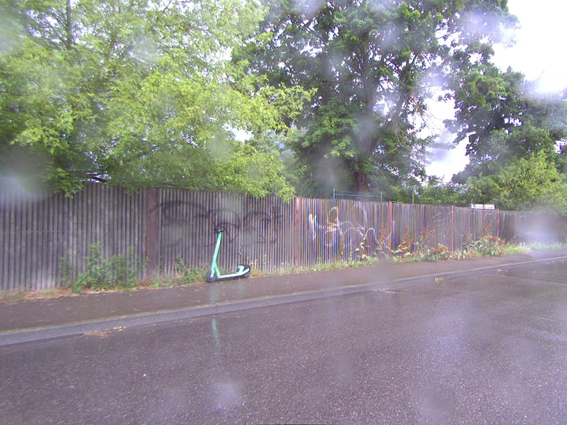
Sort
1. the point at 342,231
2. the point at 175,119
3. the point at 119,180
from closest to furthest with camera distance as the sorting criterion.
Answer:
the point at 175,119 → the point at 119,180 → the point at 342,231

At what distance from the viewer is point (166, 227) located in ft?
26.7

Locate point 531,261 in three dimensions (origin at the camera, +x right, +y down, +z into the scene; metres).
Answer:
(9.59, 1.81, 13.08)

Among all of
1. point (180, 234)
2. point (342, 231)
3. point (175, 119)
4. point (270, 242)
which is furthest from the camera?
point (342, 231)

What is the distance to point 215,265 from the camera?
7884 millimetres

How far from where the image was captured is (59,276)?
683cm

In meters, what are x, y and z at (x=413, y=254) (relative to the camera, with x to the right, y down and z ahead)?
(4.75, 1.49, 12.58)

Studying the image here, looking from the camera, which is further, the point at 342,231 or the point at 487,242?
the point at 487,242

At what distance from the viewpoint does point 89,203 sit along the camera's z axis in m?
7.30

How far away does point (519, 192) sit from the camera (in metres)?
25.2

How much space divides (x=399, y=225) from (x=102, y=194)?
31.6ft

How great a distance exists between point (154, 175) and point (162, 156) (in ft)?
5.87

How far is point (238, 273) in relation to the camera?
28.2 feet

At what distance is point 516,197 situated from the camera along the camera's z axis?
24.7m

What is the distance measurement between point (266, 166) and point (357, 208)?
4047 mm

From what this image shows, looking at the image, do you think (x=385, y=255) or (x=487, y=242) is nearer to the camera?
(x=385, y=255)

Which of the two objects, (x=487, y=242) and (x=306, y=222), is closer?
(x=306, y=222)

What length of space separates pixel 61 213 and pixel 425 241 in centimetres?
1193

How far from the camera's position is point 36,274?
6.75 m

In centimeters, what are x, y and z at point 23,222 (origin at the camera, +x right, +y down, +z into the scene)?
(-482, 18, 670)

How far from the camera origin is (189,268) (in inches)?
326

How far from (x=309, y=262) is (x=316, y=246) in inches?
20.7

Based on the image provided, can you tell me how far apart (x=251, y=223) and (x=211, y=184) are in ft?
5.04
